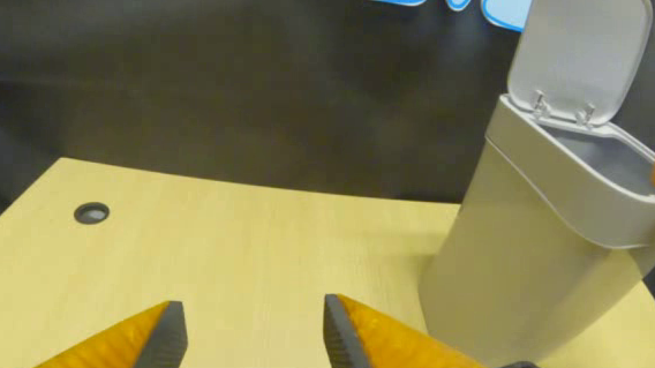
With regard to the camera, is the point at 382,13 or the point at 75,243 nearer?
the point at 75,243

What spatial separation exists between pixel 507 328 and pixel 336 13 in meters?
0.489

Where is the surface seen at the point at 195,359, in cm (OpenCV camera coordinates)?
(-12.5, 21.3, 32.8)

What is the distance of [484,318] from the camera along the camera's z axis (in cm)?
32.0

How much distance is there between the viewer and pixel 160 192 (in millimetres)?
561

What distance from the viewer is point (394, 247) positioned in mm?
567

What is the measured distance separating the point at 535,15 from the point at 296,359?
47.8 centimetres

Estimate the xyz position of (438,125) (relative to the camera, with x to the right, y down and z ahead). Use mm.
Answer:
(186, -104, 583)

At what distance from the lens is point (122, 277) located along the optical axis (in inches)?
15.46

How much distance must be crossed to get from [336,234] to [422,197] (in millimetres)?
200

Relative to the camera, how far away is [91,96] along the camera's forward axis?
50.5 centimetres

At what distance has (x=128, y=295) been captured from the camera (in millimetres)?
371

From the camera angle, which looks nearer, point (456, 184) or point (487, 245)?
point (487, 245)

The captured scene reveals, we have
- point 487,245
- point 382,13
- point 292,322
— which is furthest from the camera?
point 382,13

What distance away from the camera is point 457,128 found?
1.936 ft

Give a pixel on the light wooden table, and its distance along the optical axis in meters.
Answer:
(228,240), 0.505 meters

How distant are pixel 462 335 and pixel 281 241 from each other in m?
0.295

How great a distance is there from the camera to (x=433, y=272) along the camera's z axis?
45.7 centimetres
